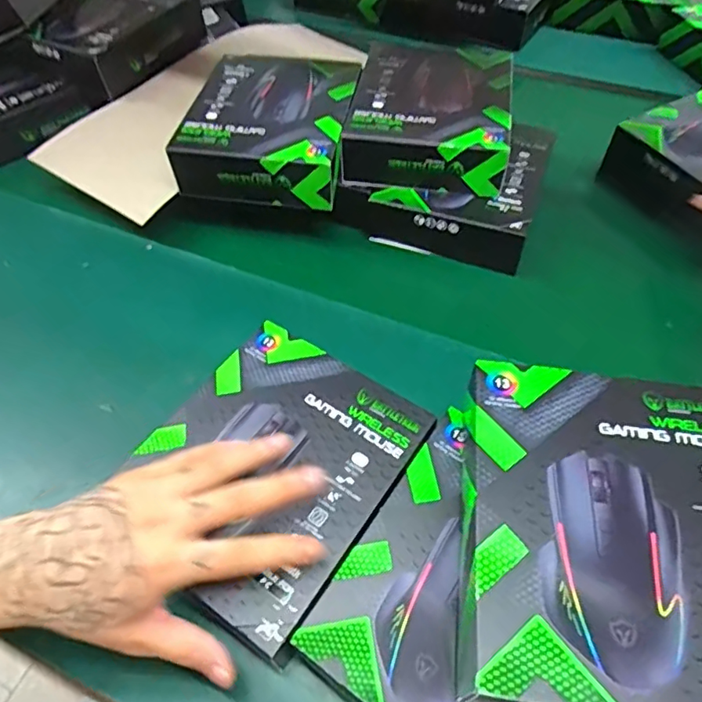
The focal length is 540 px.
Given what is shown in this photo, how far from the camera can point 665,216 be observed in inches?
21.83

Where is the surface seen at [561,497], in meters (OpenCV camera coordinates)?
(0.113, 0.079, 0.290)

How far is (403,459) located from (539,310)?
266mm

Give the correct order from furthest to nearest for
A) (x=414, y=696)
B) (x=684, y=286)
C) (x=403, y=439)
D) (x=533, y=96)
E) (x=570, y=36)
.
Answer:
(x=570, y=36), (x=533, y=96), (x=684, y=286), (x=403, y=439), (x=414, y=696)

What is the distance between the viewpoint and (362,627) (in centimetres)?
30.4

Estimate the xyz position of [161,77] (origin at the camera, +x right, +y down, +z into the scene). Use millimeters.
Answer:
(-236, -341, 675)

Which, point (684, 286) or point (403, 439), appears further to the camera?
point (684, 286)

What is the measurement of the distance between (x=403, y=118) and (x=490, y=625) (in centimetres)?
44.5

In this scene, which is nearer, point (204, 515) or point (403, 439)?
point (204, 515)

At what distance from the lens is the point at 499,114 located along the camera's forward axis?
1.716 feet

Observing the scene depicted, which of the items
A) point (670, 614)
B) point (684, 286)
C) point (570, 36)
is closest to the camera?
point (670, 614)

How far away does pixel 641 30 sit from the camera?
2.570ft

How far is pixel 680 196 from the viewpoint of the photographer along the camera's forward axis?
1.814 ft

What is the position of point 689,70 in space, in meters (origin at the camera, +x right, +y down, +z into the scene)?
(0.466, -0.387, 0.746)

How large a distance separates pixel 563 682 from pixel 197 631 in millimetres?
190

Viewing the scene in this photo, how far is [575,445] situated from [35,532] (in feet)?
0.984

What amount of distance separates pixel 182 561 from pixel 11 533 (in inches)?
3.70

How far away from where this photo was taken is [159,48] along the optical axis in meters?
0.665

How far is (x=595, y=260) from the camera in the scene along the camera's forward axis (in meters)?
0.550

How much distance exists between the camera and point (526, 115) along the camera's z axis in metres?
0.689

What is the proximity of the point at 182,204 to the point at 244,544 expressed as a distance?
385 millimetres

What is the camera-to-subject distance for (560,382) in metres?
0.335

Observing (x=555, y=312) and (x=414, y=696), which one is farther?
(x=555, y=312)
